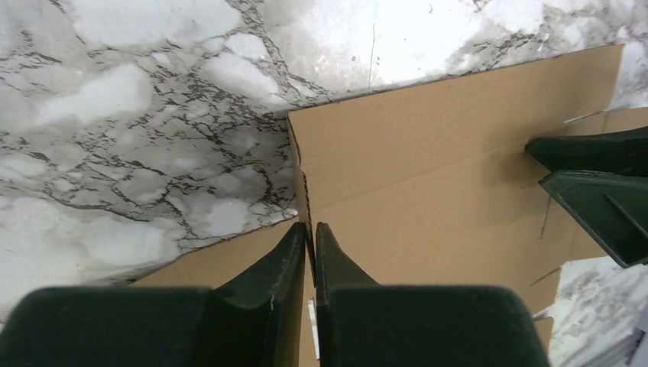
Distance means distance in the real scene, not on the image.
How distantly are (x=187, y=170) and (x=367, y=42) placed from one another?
110 millimetres

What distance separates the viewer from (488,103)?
0.757 ft

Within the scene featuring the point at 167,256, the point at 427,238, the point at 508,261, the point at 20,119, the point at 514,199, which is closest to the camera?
the point at 20,119

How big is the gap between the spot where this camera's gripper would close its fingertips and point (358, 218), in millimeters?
66

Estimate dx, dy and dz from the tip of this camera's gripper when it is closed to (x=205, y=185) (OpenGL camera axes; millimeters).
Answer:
(-50, 20, -7)

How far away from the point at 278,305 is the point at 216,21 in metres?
0.122

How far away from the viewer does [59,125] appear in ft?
0.402

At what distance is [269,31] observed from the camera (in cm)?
14.6

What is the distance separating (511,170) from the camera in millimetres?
272

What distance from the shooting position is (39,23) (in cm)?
11.1

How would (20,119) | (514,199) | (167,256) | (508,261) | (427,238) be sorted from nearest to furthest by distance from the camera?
(20,119) < (167,256) < (427,238) < (514,199) < (508,261)

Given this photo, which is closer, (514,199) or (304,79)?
(304,79)

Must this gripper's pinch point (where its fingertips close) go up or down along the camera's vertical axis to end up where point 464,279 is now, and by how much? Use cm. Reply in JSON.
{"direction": "down", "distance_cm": 6.3}

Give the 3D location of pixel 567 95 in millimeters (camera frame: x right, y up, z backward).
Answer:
(201, 76, -274)

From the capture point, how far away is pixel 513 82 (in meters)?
0.235

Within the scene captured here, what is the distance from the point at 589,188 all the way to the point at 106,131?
27.5 centimetres

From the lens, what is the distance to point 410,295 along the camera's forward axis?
0.111 feet

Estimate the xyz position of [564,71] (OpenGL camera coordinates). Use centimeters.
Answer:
(18.9, 9.2, -26.0)

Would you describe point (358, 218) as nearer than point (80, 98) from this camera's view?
No

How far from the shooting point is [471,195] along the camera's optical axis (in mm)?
258

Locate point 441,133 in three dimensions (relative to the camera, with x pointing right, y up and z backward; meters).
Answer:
(0.076, 0.036, -0.219)

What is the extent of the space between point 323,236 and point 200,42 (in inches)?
3.69

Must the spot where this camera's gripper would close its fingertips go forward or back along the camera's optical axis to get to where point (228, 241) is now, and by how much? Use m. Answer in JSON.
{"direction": "forward", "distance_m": 0.022}

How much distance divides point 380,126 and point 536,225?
0.759ft

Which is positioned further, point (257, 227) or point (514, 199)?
point (514, 199)

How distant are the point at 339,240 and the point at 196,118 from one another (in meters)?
0.110

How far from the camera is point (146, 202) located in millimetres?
146
